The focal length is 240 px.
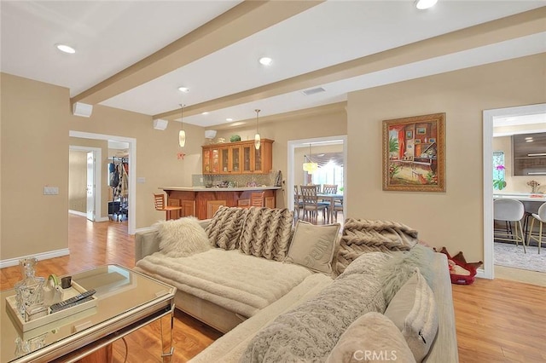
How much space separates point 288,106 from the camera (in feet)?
15.7

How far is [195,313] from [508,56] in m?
4.21

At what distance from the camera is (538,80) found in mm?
2744

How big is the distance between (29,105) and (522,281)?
22.4 feet

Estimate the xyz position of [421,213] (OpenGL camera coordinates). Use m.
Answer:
(2.04, -0.44, -3.37)

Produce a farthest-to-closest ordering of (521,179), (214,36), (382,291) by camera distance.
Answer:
(521,179) → (214,36) → (382,291)

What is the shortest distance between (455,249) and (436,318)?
3061mm

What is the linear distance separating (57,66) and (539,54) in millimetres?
5665

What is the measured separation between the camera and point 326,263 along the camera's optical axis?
2.05m

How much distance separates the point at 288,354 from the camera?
63 centimetres

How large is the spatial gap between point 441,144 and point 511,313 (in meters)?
1.95

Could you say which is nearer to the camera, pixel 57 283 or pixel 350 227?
pixel 57 283

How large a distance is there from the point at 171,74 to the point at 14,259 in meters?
3.34

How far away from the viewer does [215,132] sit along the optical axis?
6.67 meters

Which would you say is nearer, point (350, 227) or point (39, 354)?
point (39, 354)

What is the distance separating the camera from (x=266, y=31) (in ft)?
7.54

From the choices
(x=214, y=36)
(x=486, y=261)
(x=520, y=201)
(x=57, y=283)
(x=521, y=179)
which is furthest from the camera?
(x=521, y=179)

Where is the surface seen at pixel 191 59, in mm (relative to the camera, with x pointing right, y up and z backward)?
(-855, 1285, -2570)

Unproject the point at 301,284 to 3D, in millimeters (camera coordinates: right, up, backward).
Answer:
(210, -757, -1802)

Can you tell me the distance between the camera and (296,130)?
5.31 metres

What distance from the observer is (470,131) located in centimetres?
307

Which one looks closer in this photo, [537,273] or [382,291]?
[382,291]

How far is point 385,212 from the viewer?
3.62 metres
